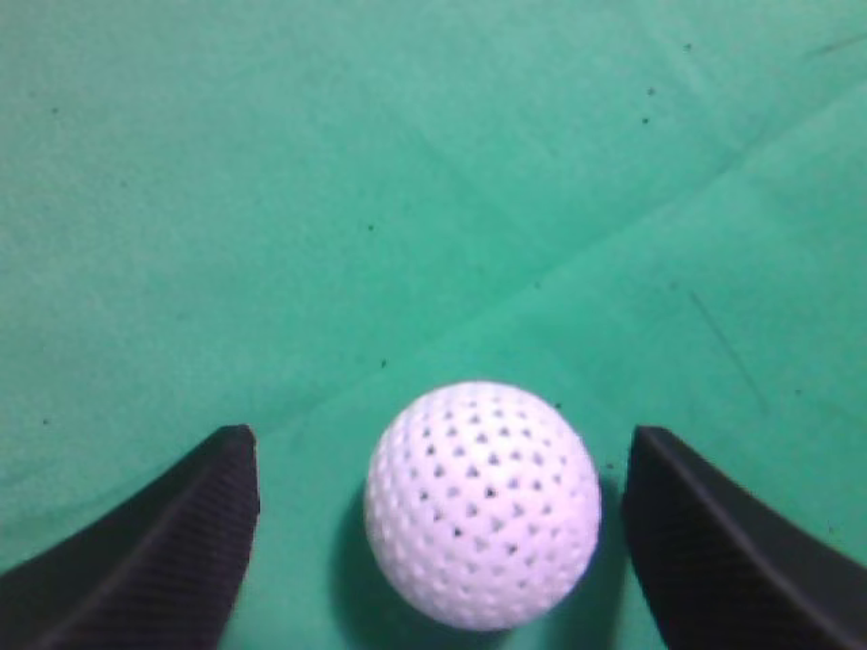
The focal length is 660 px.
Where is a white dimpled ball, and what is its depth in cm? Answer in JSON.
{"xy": [482, 508], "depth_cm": 9.8}
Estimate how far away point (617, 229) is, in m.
0.141
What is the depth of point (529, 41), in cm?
14.3
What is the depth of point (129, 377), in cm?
13.8
